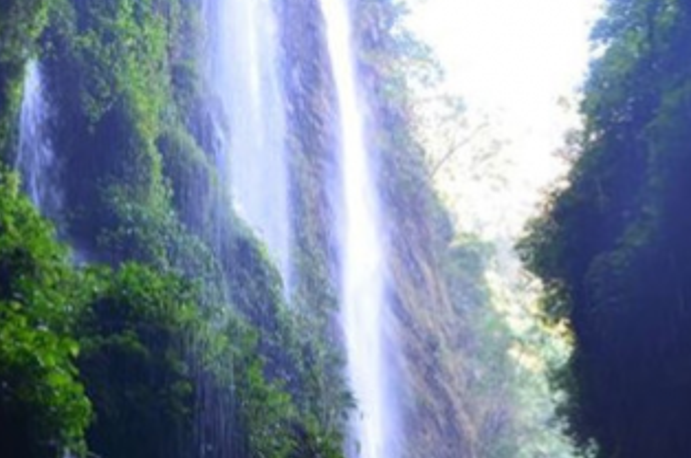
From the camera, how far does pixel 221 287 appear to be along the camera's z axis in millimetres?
17707

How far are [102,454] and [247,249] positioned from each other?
7.99 meters

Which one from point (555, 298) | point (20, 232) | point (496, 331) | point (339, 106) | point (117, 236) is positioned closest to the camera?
point (20, 232)

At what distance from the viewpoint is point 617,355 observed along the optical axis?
17.2 m

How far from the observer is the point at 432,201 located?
121 feet

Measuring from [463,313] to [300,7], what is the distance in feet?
44.1

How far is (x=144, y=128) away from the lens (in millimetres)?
16879

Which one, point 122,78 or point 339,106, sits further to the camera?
point 339,106

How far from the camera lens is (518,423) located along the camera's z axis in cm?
3848

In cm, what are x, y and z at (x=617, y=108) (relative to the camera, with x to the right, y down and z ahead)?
(420, -185, 1849)

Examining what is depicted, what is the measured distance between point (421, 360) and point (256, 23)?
1056 cm

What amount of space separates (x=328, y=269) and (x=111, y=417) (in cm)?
1449

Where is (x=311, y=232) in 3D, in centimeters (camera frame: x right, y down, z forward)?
(-77, 8, 2574)

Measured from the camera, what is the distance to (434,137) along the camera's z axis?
40013mm

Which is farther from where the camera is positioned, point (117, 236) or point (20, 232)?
point (117, 236)

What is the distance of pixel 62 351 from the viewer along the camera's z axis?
9.53m

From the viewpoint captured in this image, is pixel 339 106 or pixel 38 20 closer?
pixel 38 20

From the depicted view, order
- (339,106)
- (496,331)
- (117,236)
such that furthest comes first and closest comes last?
1. (496,331)
2. (339,106)
3. (117,236)

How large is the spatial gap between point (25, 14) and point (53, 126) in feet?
10.7

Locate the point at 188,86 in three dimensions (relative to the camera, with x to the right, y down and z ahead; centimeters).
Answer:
(-285, -256, 2085)

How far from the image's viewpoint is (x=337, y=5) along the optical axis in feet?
106

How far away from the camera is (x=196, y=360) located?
12.5 metres

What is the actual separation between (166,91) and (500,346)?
22.0m
